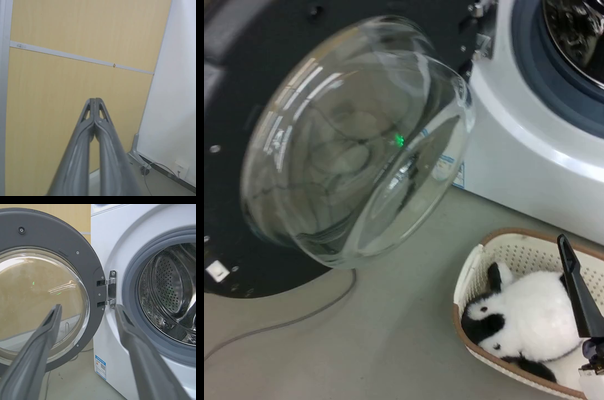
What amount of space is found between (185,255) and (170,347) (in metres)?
0.442

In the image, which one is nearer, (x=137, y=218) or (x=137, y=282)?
(x=137, y=218)

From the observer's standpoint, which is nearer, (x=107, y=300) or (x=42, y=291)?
(x=42, y=291)

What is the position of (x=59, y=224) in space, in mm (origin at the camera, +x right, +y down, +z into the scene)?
(-94, -191, 318)

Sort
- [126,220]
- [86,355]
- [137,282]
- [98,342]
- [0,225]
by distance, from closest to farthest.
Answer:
1. [0,225]
2. [126,220]
3. [137,282]
4. [98,342]
5. [86,355]

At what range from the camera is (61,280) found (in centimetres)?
34.8

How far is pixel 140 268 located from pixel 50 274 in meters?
0.259

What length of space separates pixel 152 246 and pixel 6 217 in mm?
349

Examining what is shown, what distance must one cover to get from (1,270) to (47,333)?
11.31 inches

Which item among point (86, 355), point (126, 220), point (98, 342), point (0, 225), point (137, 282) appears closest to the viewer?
point (0, 225)

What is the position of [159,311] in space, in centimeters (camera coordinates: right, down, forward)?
(32.3, 5.1, 73.2)

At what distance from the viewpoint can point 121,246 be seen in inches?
16.40

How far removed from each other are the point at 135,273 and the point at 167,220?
149mm

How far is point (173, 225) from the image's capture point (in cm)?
31.4

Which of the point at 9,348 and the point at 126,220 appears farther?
the point at 126,220

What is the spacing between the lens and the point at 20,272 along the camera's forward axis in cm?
29.8

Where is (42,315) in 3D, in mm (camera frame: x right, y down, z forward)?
(-150, 35, 346)

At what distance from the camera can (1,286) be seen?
28.7 centimetres

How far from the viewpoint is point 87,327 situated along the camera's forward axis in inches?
17.52

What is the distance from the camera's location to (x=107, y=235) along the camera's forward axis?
0.428m

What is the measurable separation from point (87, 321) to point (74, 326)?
0.040 meters

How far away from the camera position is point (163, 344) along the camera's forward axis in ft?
1.352

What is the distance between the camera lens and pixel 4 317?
0.996 feet
